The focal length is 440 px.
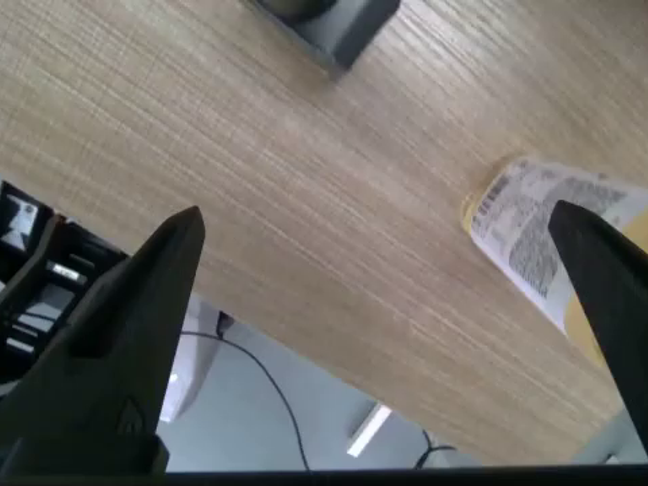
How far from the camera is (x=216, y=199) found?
26.5cm

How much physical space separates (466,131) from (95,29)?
218 millimetres

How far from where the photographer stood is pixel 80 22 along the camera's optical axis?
0.24 metres

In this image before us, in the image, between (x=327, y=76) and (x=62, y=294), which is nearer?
(x=327, y=76)

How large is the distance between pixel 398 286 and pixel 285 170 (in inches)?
4.08

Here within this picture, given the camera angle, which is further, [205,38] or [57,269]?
[57,269]

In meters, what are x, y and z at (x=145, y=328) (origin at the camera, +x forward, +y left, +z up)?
(0.086, 0.035, -0.017)

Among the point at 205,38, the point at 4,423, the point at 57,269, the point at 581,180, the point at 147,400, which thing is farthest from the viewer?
the point at 57,269

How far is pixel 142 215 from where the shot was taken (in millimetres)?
266

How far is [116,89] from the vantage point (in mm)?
248

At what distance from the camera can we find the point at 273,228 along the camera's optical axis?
0.889 feet

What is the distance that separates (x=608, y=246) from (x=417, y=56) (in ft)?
0.63

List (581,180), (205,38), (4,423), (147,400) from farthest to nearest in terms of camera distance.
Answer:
(205,38)
(581,180)
(147,400)
(4,423)

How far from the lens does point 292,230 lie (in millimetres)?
272

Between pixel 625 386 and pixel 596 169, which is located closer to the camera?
pixel 625 386

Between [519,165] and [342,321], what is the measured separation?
0.14 m

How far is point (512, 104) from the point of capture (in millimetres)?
260

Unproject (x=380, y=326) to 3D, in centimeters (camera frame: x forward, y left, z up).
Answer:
(29.1, -3.7, -5.5)

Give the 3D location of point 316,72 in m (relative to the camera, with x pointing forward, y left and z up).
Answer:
(0.249, 0.004, 0.098)

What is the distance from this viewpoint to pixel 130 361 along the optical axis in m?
0.08

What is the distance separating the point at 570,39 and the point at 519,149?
7.0cm

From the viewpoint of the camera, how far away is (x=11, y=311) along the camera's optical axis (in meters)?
0.69

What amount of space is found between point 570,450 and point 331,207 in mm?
255
